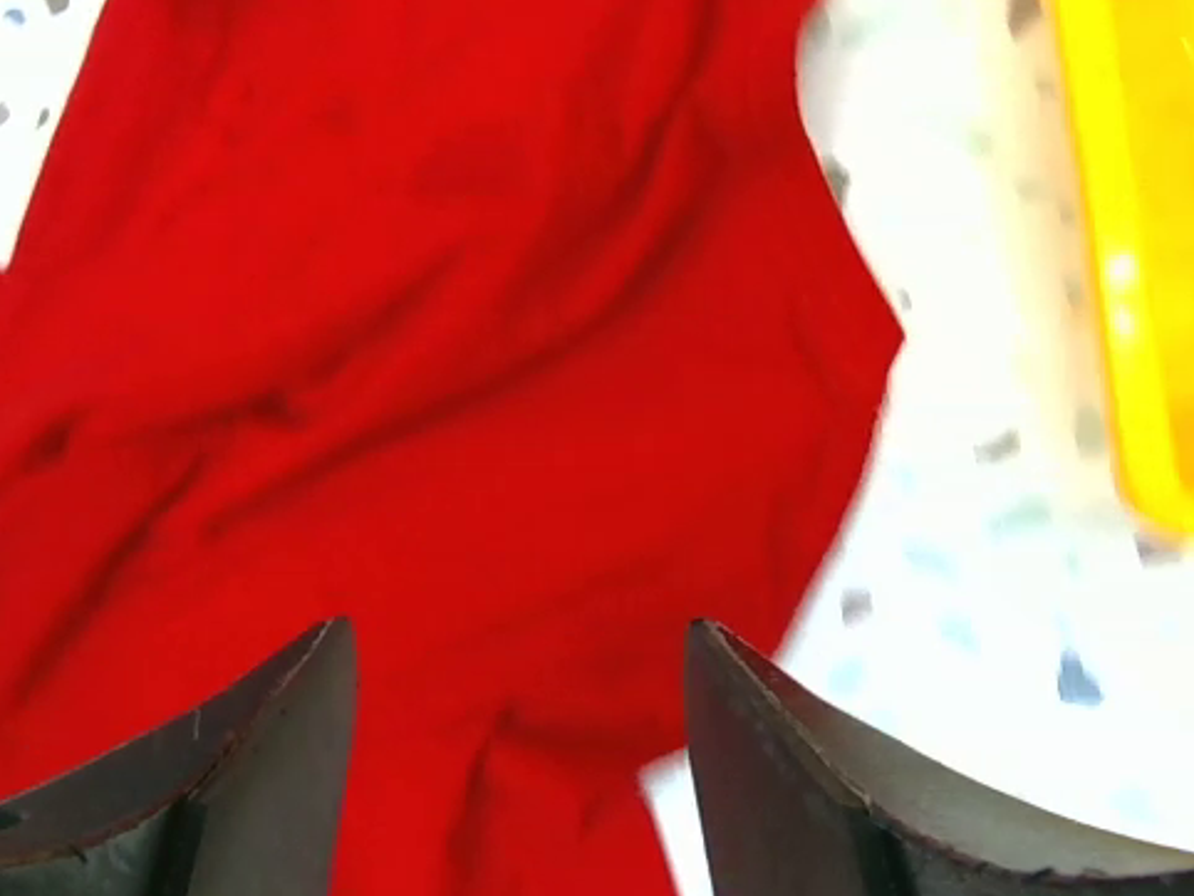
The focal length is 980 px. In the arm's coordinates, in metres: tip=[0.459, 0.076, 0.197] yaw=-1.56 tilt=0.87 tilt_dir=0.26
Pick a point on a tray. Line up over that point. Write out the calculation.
Tray: pixel (1175, 216)
Where the gripper would land: (678, 560)
Error right in the image ≈ 0.142 m
Error up in the image ≈ 0.101 m
Image right, in the arm's axes = (cos(yaw), sin(yaw)) = (cos(-1.56), sin(-1.56)) = (0.011, -1.000)
Image up, in the arm's axes = (-sin(yaw), cos(yaw)) = (1.000, 0.011)
Move = error right · image right + error up · image up = 0.142 · (0.011, -1.000) + 0.101 · (1.000, 0.011) = (0.103, -0.141) m
Target = tip + move = (0.459, 0.076) + (0.103, -0.141) = (0.562, -0.065) m
Distance to move = √(0.103² + (-0.141)²) = 0.175 m
Lined up before moving (within 0.02 m)? 0.175 ≥ 0.02, so no
